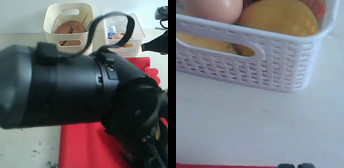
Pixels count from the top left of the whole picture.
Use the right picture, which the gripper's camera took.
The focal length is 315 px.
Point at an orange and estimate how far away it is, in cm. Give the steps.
Location: (278, 16)
Edge pixels: (246, 8), (316, 21)
Size in the image = sqrt((316 - 246)**2 + (21 - 8)**2) = 71 px
Actual size ~ 5.4 cm
Depth = focal length * actual size / size in the image = 315 * 5.4 / 71 = 24.0 cm
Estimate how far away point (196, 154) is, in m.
0.242
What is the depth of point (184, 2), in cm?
22.5
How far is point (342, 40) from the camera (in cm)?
28.7
